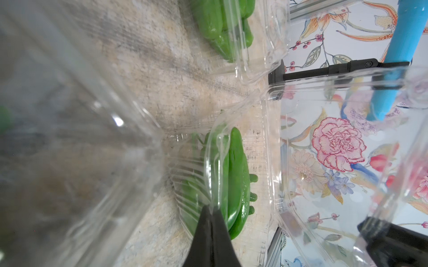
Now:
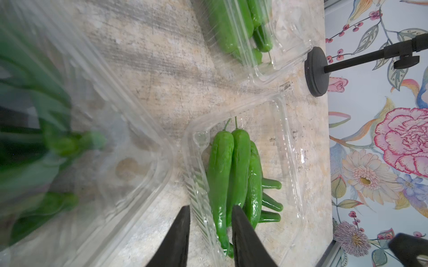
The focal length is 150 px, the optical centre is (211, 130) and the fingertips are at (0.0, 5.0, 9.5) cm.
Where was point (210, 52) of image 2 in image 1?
[187, 34]
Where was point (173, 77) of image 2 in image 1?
[137, 55]
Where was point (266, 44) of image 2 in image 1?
[246, 41]
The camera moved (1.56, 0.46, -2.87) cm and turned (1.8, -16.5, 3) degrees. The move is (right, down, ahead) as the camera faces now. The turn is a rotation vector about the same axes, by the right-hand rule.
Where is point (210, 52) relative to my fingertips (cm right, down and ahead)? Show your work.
Match in image 1: (187, 34)
Lens distortion: small
Without the rotation = (187, 34) rotated by (-1.8, 16.5, -3) degrees = (226, 42)
Disparity in x = 226 - 210 = 16 px
Pixels from centre = 226 - 211 = 15 px
Depth = (focal length * move right - pixels from centre * move ahead) / disparity = (150 * 1.56 - 15 * (-2.87)) / 16 = (234 - (-43.05)) / 16 = 277.05 / 16 = 17.3 cm
Right of the camera ≈ -0.2 cm
Down from the camera ≈ -8.4 cm
Offset = (right, down, depth) - fingertips = (-0.2, -8.4, 17.3) - (0.0, 5.0, 9.5) = (-0.2, -13.4, 7.8) cm
Between the fingers? no
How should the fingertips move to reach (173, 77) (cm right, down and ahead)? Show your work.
Match in image 1: (137, 55)
Lens distortion: small
Without the rotation = (137, 55) rotated by (-1.8, 16.5, -3) degrees = (183, 70)
Disparity in x = 183 - 173 = 10 px
Pixels from centre = 183 - 211 = -28 px
Depth = (focal length * move right - pixels from centre * move ahead) / disparity = (150 * 1.56 - (-28) * (-2.87)) / 10 = (234 - 80.36) / 10 = 153.64 / 10 = 15.4 cm
Right of the camera ≈ -4.0 cm
Down from the camera ≈ -5.1 cm
Offset = (right, down, depth) - fingertips = (-4.0, -5.1, 15.4) - (0.0, 5.0, 9.5) = (-4.0, -10.1, 5.9) cm
Between the fingers? no
